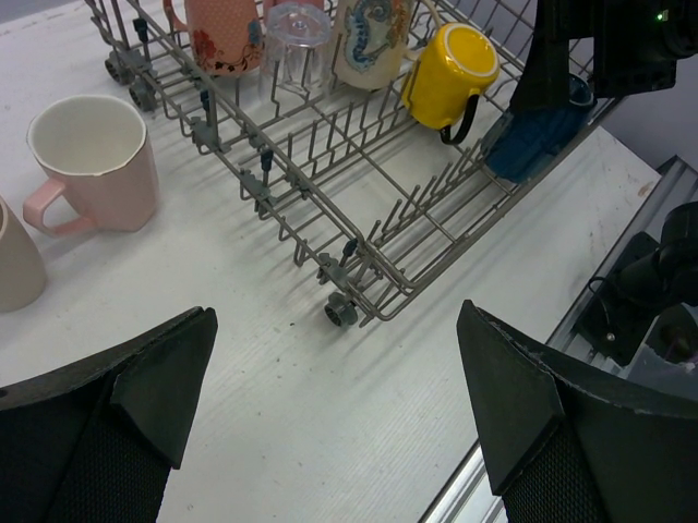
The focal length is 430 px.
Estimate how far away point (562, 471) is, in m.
0.085
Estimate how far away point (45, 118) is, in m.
0.330
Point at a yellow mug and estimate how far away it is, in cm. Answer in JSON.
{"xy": [456, 68], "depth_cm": 44.3}
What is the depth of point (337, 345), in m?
0.420
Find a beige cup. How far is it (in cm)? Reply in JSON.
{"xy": [23, 272], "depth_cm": 33.3}
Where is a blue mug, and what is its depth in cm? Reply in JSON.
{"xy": [521, 142], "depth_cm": 46.0}
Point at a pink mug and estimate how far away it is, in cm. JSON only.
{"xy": [88, 141], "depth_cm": 36.6}
